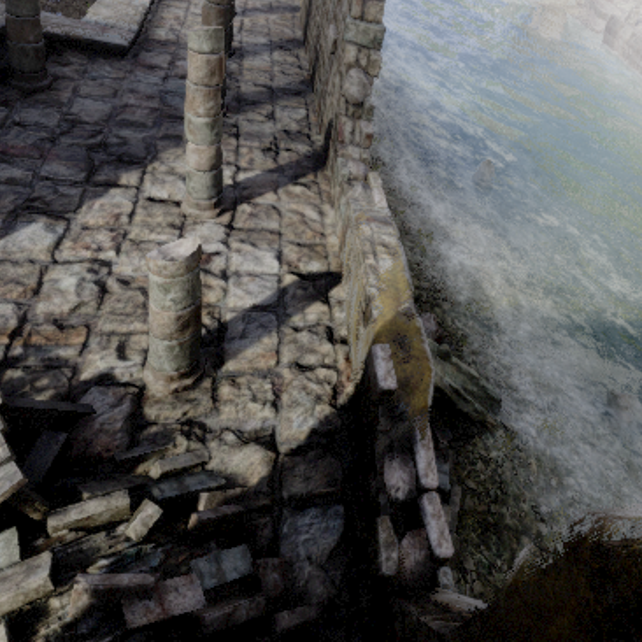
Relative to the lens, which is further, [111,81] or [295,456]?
[111,81]

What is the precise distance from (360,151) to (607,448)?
836 centimetres

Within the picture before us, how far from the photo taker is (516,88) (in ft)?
92.3

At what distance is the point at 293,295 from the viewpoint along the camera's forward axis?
9.28 metres

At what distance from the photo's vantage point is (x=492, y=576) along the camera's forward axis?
9.04 meters

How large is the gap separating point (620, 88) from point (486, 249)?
77.2 feet

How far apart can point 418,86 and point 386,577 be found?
23.2 metres

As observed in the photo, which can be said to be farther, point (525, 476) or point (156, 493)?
point (525, 476)

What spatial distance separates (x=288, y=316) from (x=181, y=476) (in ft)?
9.43

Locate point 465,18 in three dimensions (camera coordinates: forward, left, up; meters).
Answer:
(36.04, -10.12, 21.36)

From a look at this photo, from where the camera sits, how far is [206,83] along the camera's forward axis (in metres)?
8.43

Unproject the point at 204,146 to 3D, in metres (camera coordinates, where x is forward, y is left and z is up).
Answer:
(9.22, 1.86, 2.88)

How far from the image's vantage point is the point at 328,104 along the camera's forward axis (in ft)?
39.2

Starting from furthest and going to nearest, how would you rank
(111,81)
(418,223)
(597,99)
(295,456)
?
(597,99) → (418,223) → (111,81) → (295,456)

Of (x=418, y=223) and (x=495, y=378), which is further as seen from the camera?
(x=418, y=223)

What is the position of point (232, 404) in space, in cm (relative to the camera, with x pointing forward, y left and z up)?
(779, 108, -102)

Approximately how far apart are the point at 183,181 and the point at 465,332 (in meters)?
7.12

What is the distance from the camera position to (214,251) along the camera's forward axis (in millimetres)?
9712

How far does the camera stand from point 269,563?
20.8ft

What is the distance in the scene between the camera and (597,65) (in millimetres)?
33847

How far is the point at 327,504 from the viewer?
23.1 feet

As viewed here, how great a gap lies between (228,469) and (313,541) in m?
1.30

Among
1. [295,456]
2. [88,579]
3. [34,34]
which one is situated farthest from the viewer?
[34,34]
